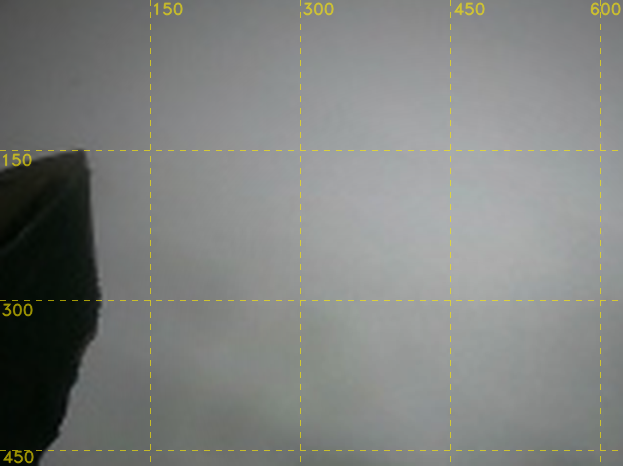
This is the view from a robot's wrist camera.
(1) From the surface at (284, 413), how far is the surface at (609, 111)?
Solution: around 8.2 centimetres
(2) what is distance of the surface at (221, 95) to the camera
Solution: around 15.7 centimetres
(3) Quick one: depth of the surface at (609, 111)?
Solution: around 15.5 centimetres
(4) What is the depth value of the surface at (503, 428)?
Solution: around 12.4 centimetres
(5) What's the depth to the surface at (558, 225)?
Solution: around 14.2 centimetres
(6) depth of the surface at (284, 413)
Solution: around 12.6 centimetres
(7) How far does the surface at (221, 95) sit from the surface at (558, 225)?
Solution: around 6.5 centimetres
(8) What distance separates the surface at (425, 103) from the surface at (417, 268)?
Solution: around 3.5 centimetres
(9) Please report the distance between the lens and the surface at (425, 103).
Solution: around 15.7 centimetres
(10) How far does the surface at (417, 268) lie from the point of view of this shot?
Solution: around 13.8 centimetres
